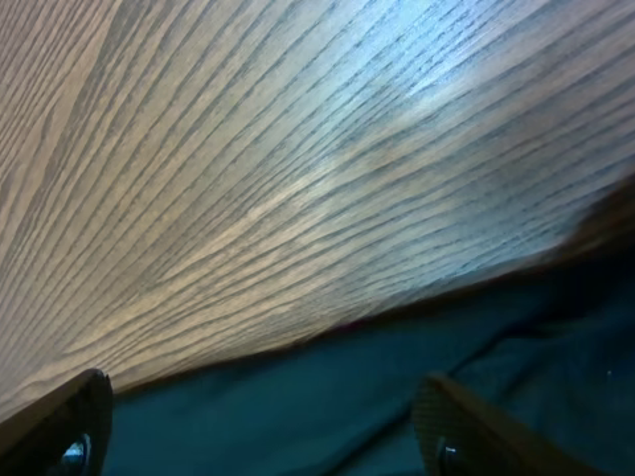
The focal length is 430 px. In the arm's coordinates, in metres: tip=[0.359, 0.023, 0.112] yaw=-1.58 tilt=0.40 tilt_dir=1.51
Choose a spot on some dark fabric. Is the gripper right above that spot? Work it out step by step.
Dark fabric: at (564, 343)
Going straight down, the gripper lands at: (367, 216)
Error right in the picture ≈ 0.086 m
Error up in the picture ≈ -0.039 m
Picture right, in the arm's axes = (cos(yaw), sin(yaw)) = (cos(-1.58), sin(-1.58)) = (-0.009, -1.000)
Picture up, in the arm's axes = (-sin(yaw), cos(yaw)) = (1.000, -0.009)
Move = error right · picture right + error up · picture up = 0.086 · (-0.009, -1.000) + (-0.039) · (1.000, -0.009) = (-0.040, -0.086) m
Target = tip + move = (0.359, 0.023) + (-0.040, -0.086) = (0.319, -0.063) m
Length of the move = √((-0.040)² + (-0.086)²) = 0.095 m
Lined up (within 0.02 m)? 0.095 ≥ 0.02, so no
